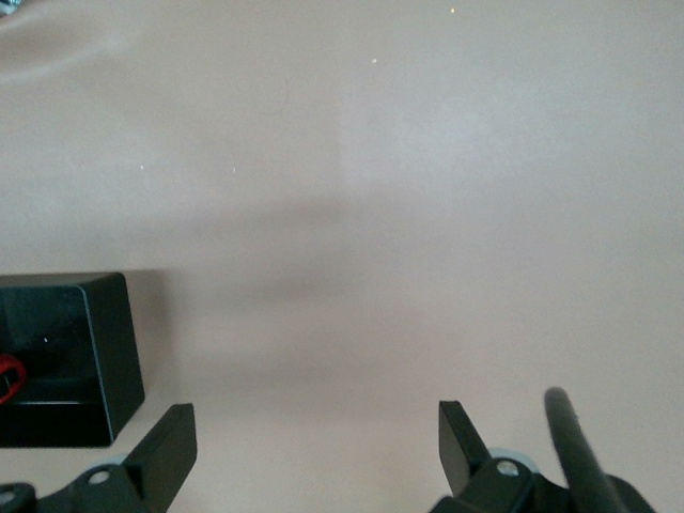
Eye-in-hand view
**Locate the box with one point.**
(x=63, y=352)

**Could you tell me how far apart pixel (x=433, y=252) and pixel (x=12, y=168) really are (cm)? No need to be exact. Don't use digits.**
sixty-four centimetres

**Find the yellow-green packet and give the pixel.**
can't see any yellow-green packet

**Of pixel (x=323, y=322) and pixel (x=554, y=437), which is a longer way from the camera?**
pixel (x=323, y=322)

